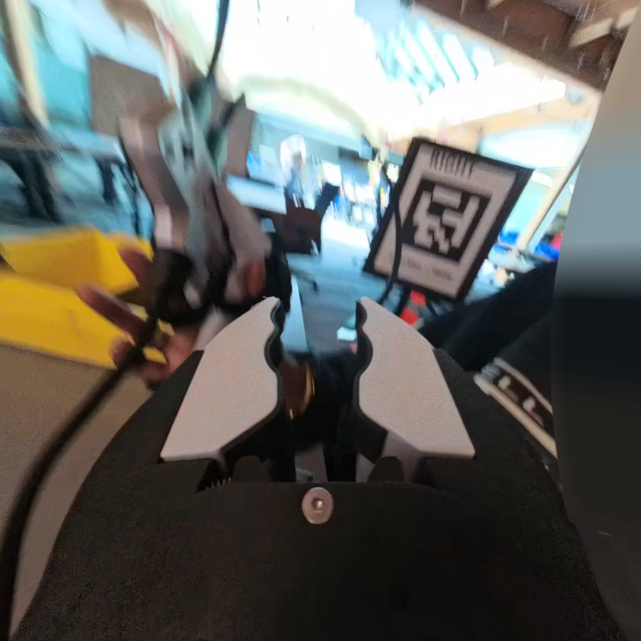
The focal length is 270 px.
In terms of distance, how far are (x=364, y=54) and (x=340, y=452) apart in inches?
184.56

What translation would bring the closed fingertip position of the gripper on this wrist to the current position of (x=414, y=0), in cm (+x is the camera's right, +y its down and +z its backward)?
(91.6, -311.7, -248.4)

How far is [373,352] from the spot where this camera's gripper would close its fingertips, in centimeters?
5.9

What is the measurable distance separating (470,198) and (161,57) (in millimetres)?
4847

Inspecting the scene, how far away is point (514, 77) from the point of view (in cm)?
333.0

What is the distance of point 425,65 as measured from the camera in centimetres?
343.7

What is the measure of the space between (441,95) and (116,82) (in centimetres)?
405.8

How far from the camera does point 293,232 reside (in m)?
2.105

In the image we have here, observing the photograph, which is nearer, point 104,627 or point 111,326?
point 104,627

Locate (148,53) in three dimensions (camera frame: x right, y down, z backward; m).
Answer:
(-2.177, -3.370, -3.395)

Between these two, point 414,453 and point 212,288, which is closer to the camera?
point 414,453

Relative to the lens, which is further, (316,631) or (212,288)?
(212,288)

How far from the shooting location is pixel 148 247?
18.20 inches

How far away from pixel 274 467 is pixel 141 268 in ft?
0.666

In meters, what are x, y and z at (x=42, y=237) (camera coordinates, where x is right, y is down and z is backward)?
(-0.392, -0.116, -0.379)

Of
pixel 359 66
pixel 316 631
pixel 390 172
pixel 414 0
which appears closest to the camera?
pixel 316 631

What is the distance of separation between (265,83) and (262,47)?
344 mm

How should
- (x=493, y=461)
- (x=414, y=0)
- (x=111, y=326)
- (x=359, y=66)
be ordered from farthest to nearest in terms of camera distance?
(x=359, y=66) → (x=414, y=0) → (x=111, y=326) → (x=493, y=461)

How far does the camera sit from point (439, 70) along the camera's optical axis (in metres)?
3.449

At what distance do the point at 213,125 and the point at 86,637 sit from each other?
45.16 inches

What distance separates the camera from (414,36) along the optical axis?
3.213 meters

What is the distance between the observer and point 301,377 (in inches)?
9.72

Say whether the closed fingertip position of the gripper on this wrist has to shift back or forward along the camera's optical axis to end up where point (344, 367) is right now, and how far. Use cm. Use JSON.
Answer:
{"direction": "forward", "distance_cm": 15.6}

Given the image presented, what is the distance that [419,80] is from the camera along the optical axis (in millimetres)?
3534

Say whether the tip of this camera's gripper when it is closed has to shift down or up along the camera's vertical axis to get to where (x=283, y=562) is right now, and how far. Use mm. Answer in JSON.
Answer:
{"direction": "down", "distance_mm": 48}

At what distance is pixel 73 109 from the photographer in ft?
11.339

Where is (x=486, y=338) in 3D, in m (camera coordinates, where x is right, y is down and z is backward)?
(0.160, 0.017, -0.259)
